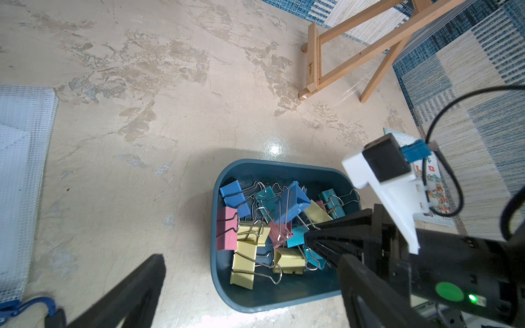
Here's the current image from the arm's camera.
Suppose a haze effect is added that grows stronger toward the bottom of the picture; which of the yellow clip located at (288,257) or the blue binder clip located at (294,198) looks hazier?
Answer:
the yellow clip
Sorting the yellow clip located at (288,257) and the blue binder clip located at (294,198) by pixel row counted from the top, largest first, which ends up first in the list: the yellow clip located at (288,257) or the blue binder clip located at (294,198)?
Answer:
the yellow clip
